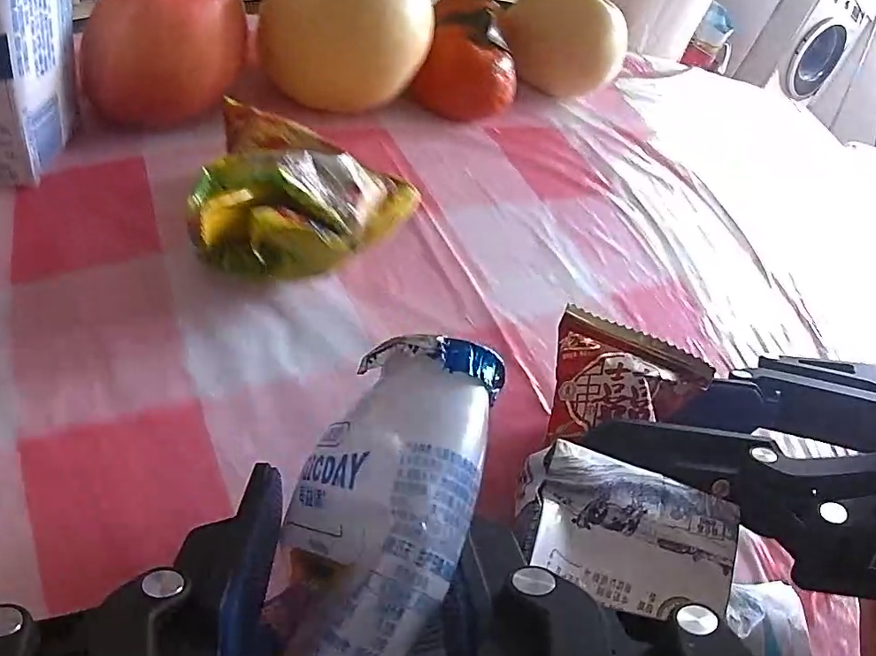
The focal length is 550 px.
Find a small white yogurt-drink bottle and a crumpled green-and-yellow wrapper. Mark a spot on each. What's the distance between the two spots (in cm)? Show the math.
Small white yogurt-drink bottle: at (400, 466), depth ≈ 8.4 cm
Crumpled green-and-yellow wrapper: at (294, 210), depth ≈ 14.8 cm
Offset in the image plane ≈ 6.1 cm
Depth offset = 14.8 - 8.4 = 6.4 cm
Straight-line distance = √(offset in the image plane² + depth offset²) = √(6.1² + 6.4²) = 8.8 cm
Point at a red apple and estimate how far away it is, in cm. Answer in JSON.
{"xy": [166, 37], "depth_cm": 17.0}
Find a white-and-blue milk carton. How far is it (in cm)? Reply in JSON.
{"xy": [3, 14], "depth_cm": 12.1}
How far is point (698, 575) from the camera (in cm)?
9.1
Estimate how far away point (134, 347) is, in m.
0.15
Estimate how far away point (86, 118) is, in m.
0.20
